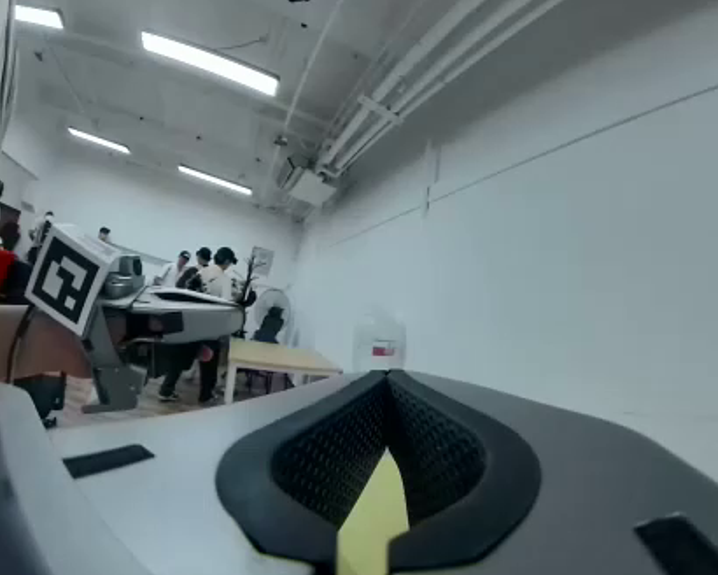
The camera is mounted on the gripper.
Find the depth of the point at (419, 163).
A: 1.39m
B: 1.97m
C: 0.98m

B

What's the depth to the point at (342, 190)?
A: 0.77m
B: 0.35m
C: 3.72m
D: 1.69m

C

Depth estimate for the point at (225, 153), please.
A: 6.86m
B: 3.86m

B

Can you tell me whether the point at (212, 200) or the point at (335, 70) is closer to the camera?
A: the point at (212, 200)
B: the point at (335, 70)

B

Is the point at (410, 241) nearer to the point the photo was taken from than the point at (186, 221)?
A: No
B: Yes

B

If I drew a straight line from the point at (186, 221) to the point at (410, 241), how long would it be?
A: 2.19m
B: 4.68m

B

